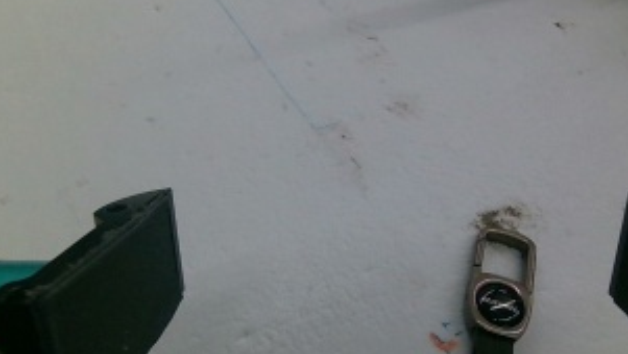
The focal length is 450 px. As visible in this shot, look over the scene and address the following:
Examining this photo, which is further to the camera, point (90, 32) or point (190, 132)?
point (90, 32)

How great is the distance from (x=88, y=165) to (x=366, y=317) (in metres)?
0.128

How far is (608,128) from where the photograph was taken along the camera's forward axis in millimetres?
208

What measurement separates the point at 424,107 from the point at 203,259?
12.3cm

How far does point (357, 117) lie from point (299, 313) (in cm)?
9.7

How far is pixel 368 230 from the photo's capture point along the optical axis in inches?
6.80

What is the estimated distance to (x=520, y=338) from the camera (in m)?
0.146

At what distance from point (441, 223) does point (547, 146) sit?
71mm

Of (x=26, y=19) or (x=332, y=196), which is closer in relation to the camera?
(x=332, y=196)

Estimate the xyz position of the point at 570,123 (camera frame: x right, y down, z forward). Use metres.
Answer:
(0.124, -0.026, 0.209)

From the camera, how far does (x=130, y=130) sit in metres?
0.205

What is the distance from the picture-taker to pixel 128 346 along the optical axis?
75 millimetres

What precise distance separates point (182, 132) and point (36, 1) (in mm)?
142

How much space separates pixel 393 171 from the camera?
191 millimetres

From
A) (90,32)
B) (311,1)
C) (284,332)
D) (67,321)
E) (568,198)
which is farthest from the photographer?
(311,1)

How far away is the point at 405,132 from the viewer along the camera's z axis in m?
0.205

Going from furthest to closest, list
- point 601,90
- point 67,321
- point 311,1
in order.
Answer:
1. point 311,1
2. point 601,90
3. point 67,321

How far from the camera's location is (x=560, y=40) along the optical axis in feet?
0.826

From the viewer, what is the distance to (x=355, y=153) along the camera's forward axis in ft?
0.648

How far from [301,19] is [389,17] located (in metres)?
0.051

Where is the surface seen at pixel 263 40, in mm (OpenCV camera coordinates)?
(-26, -73, 247)

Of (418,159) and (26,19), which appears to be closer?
(418,159)

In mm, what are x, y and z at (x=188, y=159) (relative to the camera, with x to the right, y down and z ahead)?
(-52, -7, 195)
